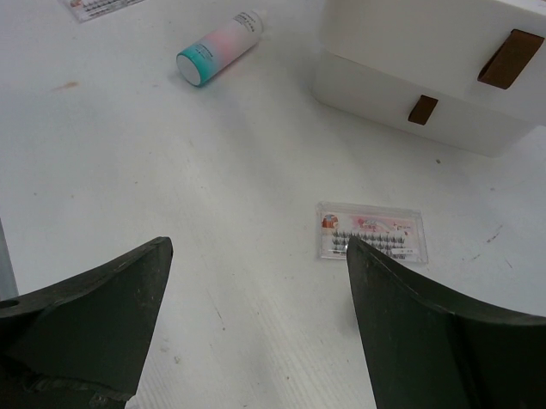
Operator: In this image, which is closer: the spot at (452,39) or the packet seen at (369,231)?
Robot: the spot at (452,39)
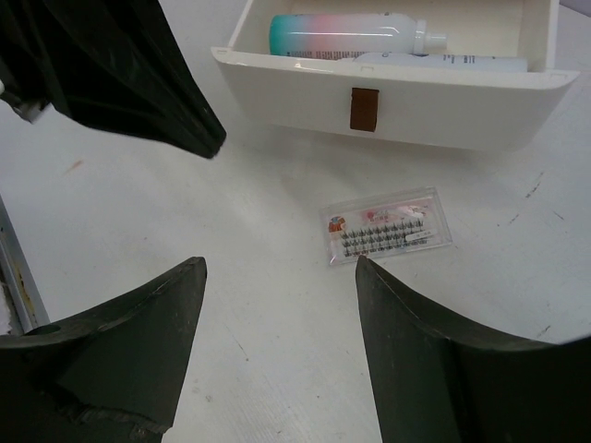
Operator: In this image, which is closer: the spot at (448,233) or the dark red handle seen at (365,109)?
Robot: the dark red handle seen at (365,109)
